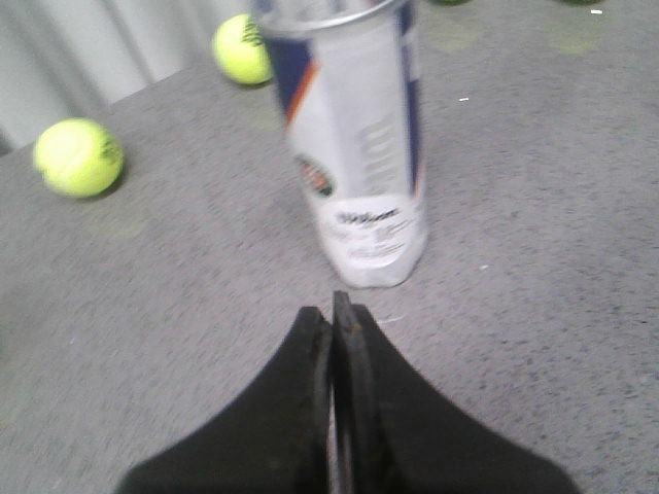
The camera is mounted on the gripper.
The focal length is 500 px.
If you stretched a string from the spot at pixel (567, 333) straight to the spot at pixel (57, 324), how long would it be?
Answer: I get 36.7 cm.
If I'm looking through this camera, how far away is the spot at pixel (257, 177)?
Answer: About 45.9 cm.
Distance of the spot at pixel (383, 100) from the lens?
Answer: Depth: 22.5 cm.
